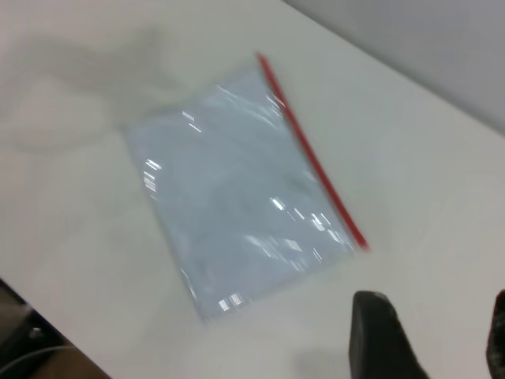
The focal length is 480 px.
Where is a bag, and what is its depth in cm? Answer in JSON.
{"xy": [230, 190], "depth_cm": 66.0}
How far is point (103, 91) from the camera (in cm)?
72.9
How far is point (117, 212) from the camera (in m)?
0.66
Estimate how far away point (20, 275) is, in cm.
64.4
